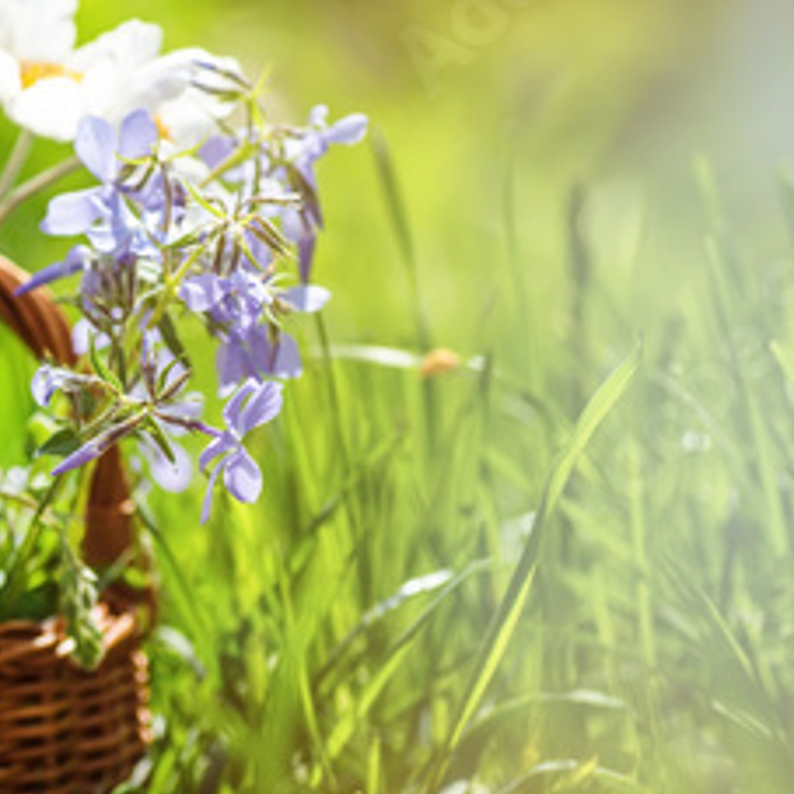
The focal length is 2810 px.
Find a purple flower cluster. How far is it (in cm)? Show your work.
Position in the image: (183, 274)
Opposite edges: (155, 477), (236, 71)
Span in the image = √((236 - 155)² + (477 - 71)²) = 414 px
Actual span ≈ 8.6 cm
Distance from the camera = focal length × actual span / span in the image = 2810 × 8.6 / 414 = 58.4 cm
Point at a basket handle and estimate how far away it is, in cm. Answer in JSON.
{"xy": [47, 348], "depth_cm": 63.2}
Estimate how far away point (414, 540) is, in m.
0.70
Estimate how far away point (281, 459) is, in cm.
70.0
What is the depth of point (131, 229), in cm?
57.5
